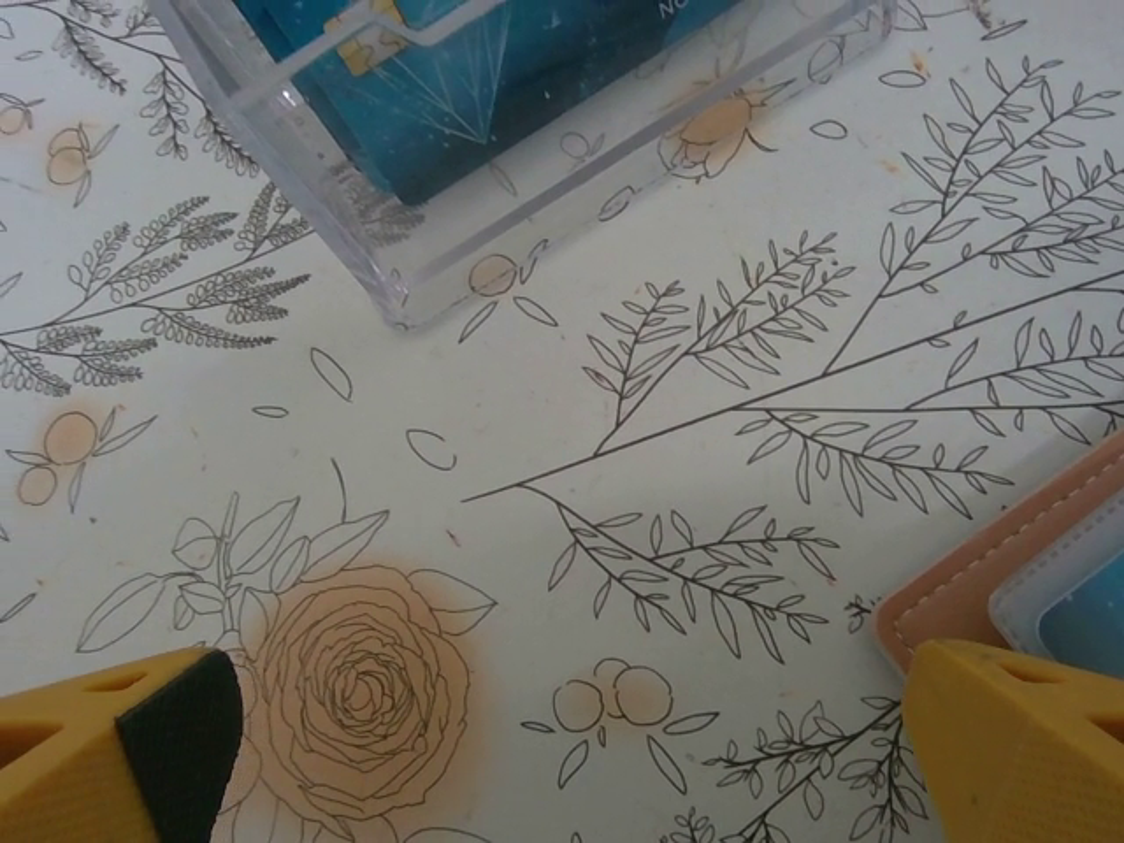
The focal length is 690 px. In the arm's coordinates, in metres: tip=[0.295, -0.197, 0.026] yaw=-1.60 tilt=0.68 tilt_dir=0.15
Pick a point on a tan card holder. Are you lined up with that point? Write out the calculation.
Tan card holder: at (942, 605)
Where the gripper would land if it went straight down: (586, 661)
Error right in the picture ≈ 0.055 m
Error up in the picture ≈ 0.008 m
Picture right, in the arm's axes = (cos(yaw), sin(yaw)) = (cos(-1.60), sin(-1.60)) = (-0.029, -1.000)
Picture up, in the arm's axes = (-sin(yaw), cos(yaw)) = (1.000, -0.029)
Move = error right × picture right + error up × picture up = 0.055 × (-0.029, -1.000) + 0.008 × (1.000, -0.029) = (0.006, -0.055) m
New position = tip + move = (0.295, -0.197) + (0.006, -0.055) = (0.301, -0.252) m
Length of the move = √(0.006² + (-0.055)²) = 0.055 m
Lined up (within 0.02 m)? 0.055 ≥ 0.02, so no
